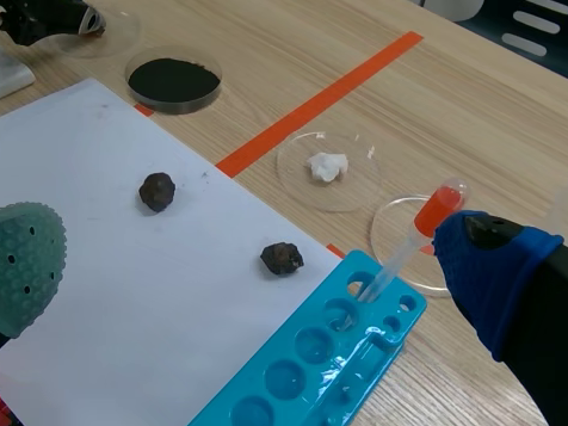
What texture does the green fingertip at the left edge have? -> Bumpy, with small holes
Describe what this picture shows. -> A robot gripper's view of a table with two dark rocky lumps on a white sheet, a blue rack, a plastic tube with an orange band, and clear round dishes, some holding dark powder or a white material.
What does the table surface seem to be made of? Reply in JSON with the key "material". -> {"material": "wood or wood-effect laminate"}
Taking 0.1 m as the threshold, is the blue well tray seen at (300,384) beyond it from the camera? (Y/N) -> Y
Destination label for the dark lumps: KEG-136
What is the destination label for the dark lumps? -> The destination label for the dark lumps is KEG-136.
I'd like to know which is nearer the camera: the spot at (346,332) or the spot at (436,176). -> Should be the spot at (346,332).
